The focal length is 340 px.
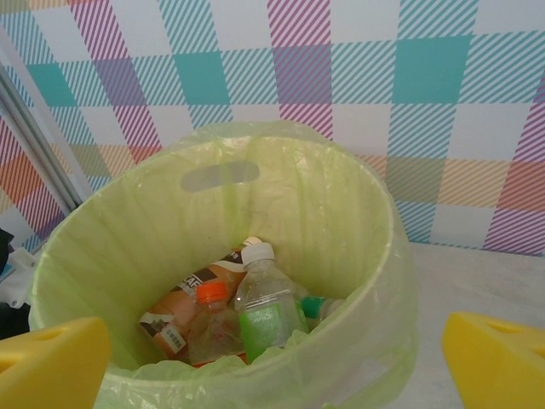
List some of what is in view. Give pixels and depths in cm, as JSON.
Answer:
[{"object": "green labelled bottle", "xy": [265, 311], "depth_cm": 29.4}, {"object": "orange capped bottle", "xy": [209, 319], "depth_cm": 33.0}, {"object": "brown labelled bottle", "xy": [183, 311], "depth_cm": 34.3}]

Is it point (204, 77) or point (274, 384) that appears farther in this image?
point (204, 77)

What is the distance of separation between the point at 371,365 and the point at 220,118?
50.2 cm

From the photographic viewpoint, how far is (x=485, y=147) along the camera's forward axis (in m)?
0.487

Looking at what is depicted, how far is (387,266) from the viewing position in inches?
7.62

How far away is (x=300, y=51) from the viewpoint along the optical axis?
1.597 ft

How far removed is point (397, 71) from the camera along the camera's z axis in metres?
0.462

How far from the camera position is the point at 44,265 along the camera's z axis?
23.8 centimetres

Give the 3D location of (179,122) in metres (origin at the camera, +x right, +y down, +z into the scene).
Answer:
(-0.169, -0.158, 0.633)

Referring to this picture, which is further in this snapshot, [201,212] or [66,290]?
[201,212]

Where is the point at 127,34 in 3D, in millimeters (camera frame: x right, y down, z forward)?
(-237, -287, 555)

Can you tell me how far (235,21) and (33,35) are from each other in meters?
0.410

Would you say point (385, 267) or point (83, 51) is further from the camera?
point (83, 51)

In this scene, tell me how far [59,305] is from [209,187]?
7.76 inches

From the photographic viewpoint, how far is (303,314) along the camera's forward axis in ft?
1.005

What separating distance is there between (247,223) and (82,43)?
0.473 meters

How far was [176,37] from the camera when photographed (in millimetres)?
532

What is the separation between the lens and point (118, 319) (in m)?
0.305
